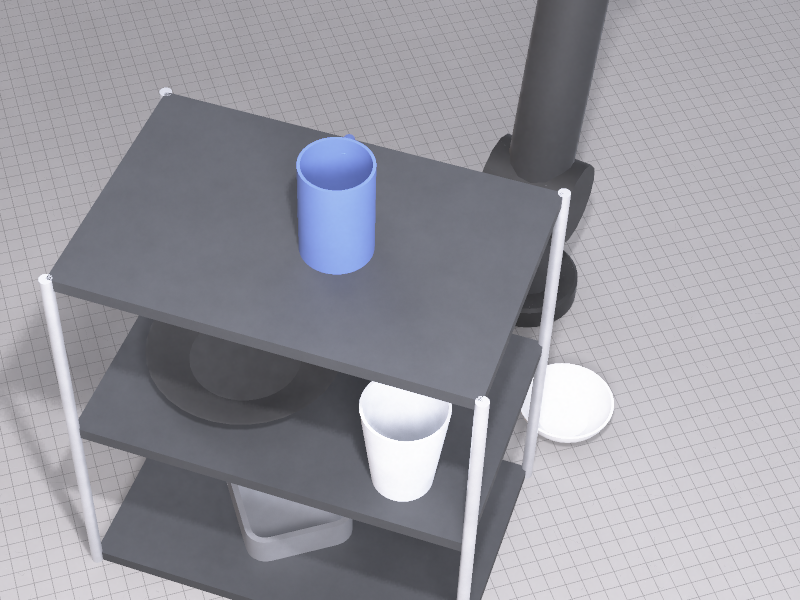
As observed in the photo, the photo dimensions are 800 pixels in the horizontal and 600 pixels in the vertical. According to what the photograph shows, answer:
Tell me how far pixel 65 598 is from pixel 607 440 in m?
0.654

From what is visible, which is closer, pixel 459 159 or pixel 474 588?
pixel 474 588

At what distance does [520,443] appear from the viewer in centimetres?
208.1

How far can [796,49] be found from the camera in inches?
101.09

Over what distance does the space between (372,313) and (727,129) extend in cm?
101.4

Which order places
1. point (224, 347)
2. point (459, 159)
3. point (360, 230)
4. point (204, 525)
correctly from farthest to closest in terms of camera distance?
point (459, 159) > point (204, 525) > point (224, 347) > point (360, 230)

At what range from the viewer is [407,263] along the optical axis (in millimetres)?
1636

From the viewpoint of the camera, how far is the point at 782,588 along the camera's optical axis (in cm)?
195.7

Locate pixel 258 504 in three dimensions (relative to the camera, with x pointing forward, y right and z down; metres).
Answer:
(1.993, -0.161, 0.232)

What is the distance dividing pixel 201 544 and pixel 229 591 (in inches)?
2.75

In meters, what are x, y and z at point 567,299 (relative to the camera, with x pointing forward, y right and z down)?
(2.192, 0.209, -0.001)

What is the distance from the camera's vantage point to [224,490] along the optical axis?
200.8 cm

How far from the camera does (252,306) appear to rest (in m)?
1.597

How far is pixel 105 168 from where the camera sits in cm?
236.8

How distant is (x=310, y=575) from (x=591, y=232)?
2.123 feet

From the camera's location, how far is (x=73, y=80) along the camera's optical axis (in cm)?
248.3

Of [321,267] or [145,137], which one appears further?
[145,137]
